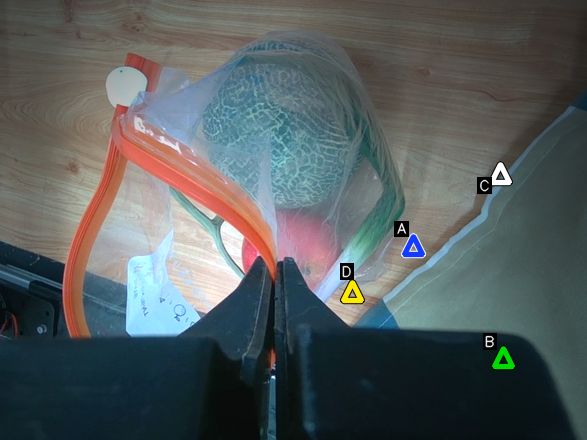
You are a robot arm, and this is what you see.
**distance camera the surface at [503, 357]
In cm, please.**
3.4 cm.

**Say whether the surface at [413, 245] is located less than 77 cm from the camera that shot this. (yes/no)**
Yes.

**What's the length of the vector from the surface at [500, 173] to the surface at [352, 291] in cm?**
15.5 cm.

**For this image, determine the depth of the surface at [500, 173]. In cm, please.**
31.4 cm.

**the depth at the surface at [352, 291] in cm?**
36.1 cm.

